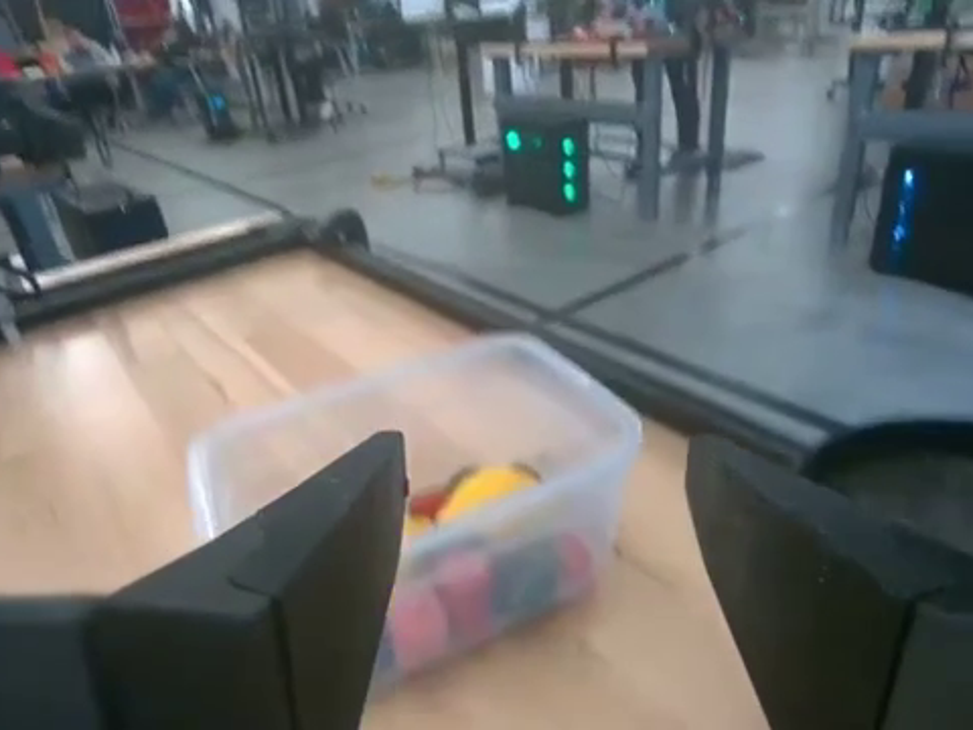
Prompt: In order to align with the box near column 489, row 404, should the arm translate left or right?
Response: left

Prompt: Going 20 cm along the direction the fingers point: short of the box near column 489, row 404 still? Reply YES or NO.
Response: YES.

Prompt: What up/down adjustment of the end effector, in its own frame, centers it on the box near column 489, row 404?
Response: Down 9.6 cm.

